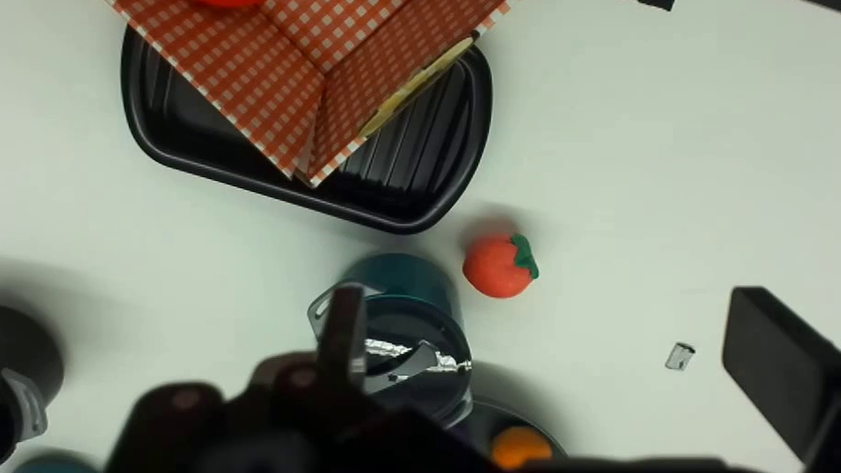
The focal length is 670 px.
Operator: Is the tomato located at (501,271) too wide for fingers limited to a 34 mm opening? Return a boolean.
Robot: true
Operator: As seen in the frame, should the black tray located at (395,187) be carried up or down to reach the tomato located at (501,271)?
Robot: down
